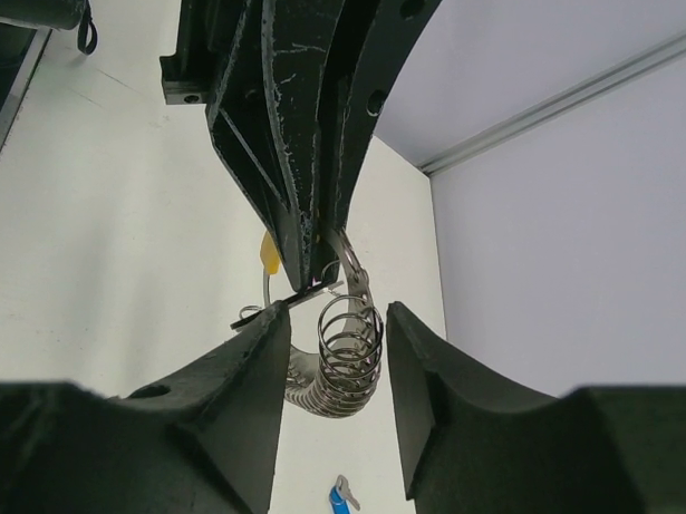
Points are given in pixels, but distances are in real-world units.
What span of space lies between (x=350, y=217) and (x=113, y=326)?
1.312 ft

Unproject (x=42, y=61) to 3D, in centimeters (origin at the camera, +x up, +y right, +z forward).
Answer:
(18.3, -28.1, 40.3)

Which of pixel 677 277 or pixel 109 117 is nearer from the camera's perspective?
pixel 109 117

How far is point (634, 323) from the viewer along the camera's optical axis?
0.630m

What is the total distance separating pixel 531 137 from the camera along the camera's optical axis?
0.848 meters

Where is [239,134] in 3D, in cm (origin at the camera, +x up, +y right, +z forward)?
(4.7, -4.0, 16.7)

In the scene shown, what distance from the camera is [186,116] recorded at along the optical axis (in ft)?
1.675

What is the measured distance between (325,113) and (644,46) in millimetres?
825

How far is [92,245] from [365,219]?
432mm

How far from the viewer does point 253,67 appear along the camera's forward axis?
148mm

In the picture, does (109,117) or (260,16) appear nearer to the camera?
(260,16)

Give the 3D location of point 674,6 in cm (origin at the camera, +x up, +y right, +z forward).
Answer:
(38.3, 50.6, 66.0)

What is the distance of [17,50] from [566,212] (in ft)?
2.548

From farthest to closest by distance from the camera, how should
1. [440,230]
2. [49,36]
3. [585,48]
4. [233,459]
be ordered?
1. [440,230]
2. [585,48]
3. [49,36]
4. [233,459]

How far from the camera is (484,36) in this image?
0.705 m

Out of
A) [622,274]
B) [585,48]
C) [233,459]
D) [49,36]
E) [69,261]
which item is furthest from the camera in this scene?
[585,48]

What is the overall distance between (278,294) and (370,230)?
24.8 cm

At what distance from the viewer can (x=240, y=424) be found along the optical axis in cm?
7.4

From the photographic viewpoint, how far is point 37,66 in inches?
15.74

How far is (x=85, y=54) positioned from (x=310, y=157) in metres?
0.419

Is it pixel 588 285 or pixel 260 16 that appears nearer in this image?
pixel 260 16

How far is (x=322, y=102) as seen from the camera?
0.148 m

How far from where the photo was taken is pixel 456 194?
3.051 feet
